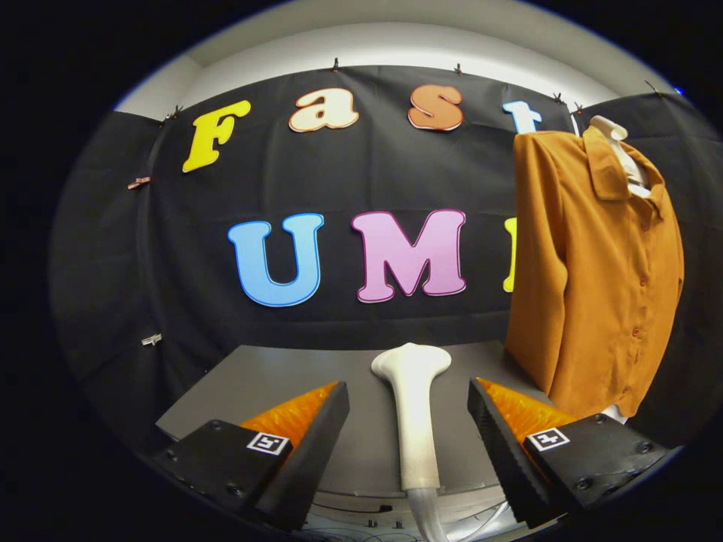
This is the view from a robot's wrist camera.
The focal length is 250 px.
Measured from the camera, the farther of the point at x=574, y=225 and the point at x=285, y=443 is the point at x=574, y=225.
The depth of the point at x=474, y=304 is 0.788 meters.
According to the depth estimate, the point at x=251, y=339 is 0.777 meters from the camera.
